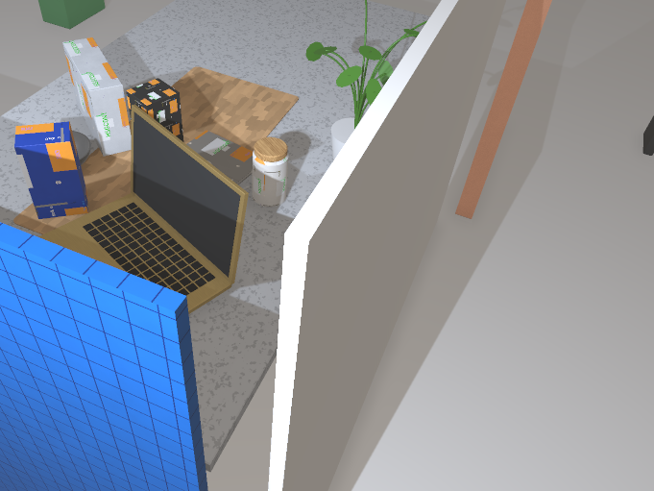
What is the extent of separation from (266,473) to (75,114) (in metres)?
1.09

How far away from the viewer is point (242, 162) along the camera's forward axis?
1.31m

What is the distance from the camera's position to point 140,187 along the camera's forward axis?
46.01 inches

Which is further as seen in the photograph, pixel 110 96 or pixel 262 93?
pixel 262 93

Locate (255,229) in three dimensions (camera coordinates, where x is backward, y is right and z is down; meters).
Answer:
(-1.187, -0.142, -0.033)

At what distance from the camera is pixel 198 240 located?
1.09 meters

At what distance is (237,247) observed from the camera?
101.3 cm

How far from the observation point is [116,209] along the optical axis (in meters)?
1.17

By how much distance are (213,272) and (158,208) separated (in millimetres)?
183

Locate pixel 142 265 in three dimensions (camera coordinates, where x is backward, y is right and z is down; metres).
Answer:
(-1.071, -0.333, 0.036)

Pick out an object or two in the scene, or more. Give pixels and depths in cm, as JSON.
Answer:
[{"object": "box", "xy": [52, 169], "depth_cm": 107.6}, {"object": "laptop", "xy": [166, 219], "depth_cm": 114.1}, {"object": "book", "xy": [224, 156], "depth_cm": 132.2}, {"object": "jar", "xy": [270, 171], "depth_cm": 116.3}]

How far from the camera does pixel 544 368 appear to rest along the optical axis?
6.719ft

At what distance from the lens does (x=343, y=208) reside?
53.5 cm

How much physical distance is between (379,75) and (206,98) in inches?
19.62

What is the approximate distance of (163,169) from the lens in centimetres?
108.6

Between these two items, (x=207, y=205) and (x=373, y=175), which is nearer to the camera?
(x=373, y=175)

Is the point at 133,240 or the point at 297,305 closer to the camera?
the point at 297,305

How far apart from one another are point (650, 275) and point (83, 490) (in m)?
2.24
